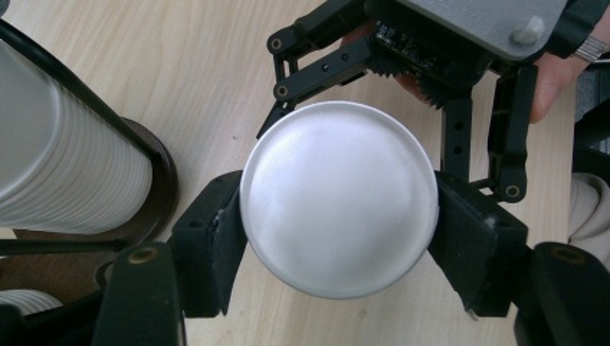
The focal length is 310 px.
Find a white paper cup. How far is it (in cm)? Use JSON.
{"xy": [340, 195], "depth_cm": 8.7}
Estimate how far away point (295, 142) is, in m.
0.089
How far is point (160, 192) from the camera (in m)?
0.219
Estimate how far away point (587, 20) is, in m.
0.108
